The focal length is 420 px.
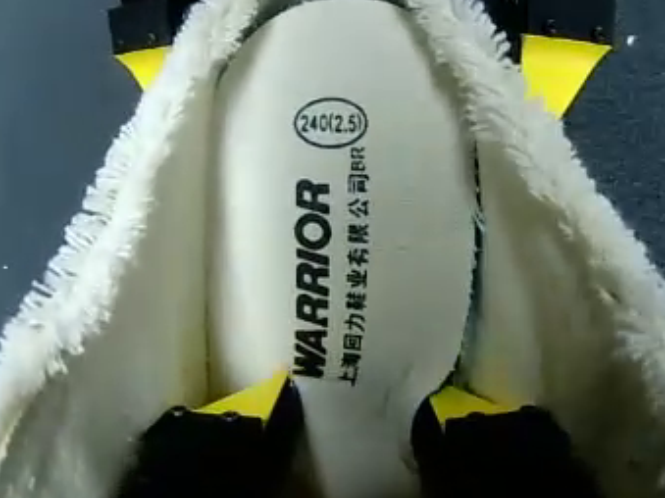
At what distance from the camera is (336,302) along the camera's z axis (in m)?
0.095

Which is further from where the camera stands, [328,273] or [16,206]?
[16,206]

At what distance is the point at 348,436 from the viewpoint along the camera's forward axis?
0.092 meters

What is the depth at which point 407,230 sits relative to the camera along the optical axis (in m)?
0.090

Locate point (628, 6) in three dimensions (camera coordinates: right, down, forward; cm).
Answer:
(9.5, -7.7, 9.1)

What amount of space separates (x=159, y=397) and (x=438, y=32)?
90mm

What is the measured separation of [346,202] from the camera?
92 millimetres

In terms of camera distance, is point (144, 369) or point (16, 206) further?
point (16, 206)

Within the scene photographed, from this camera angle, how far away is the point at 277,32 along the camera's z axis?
90mm

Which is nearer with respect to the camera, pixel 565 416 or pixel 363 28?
pixel 565 416

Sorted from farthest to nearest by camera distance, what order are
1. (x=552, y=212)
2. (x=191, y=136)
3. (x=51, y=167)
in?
(x=51, y=167)
(x=191, y=136)
(x=552, y=212)

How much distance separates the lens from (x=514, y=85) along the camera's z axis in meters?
0.061

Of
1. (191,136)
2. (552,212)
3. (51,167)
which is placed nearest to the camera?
(552,212)

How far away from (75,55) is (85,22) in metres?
0.016

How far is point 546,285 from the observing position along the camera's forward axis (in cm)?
6.7

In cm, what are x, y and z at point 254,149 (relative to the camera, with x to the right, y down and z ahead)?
(-1.9, -2.3, 9.6)

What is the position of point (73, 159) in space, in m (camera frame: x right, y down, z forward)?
(-0.105, -0.034, 0.142)

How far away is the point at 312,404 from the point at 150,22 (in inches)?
3.98

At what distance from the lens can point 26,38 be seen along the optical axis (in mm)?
151

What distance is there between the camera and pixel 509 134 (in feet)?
0.201

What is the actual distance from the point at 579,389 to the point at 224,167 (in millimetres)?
90

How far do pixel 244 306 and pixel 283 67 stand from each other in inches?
2.31

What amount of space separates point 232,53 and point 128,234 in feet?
0.166
